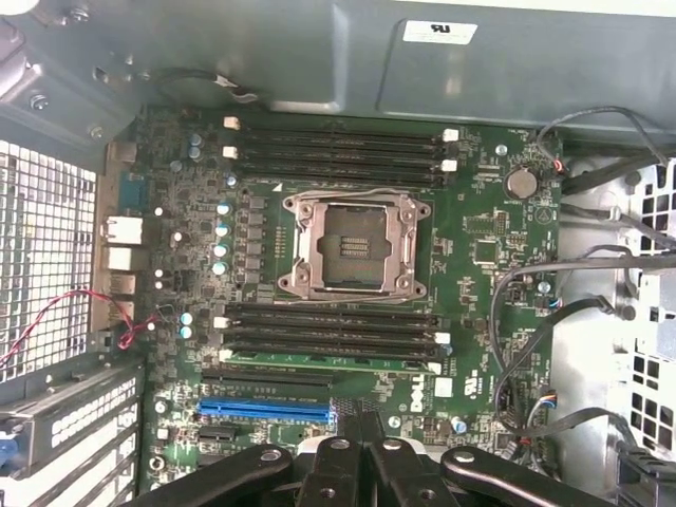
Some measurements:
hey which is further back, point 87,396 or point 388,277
Probably point 388,277.
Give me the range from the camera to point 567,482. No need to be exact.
0.31 metres, roughly.
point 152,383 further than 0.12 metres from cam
yes
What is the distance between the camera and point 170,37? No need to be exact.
Maybe 0.21 metres.
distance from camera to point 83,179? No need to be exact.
Point 83,179 sits about 0.25 metres away.
